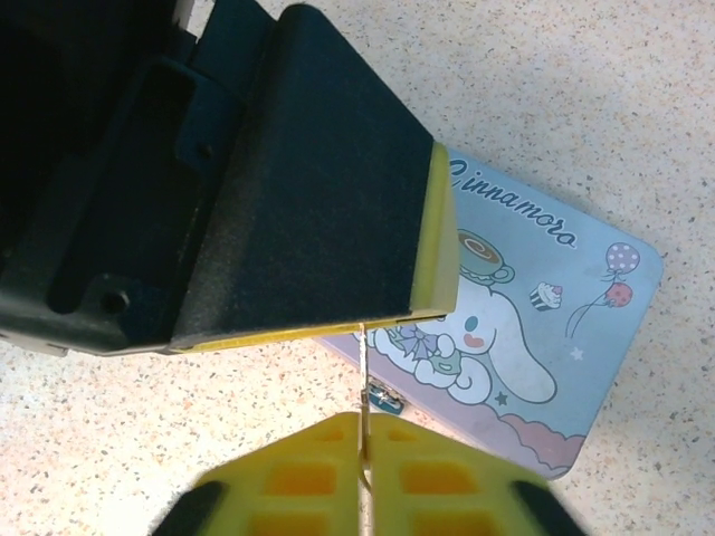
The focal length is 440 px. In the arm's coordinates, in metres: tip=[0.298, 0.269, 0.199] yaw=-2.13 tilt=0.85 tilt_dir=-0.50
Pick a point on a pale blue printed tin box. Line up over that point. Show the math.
Pale blue printed tin box: pixel (517, 369)
Going straight down, the gripper lands at: (385, 444)
Error right in the image ≈ 0.064 m
Error up in the image ≈ 0.031 m
Image right, in the arm's axes = (cos(yaw), sin(yaw)) = (cos(-2.13), sin(-2.13)) = (-0.531, -0.848)
Image up, in the arm's axes = (-sin(yaw), cos(yaw)) = (0.848, -0.531)
Move = error right · image right + error up · image up = 0.064 · (-0.531, -0.848) + 0.031 · (0.848, -0.531) = (-0.008, -0.071) m
Goal = tip + move = (0.298, 0.269) + (-0.008, -0.071) = (0.290, 0.198) m
Distance to move = √((-0.008)² + (-0.071)²) = 0.071 m
Lined up to begin with (within 0.02 m)? 0.071 ≥ 0.02, so no
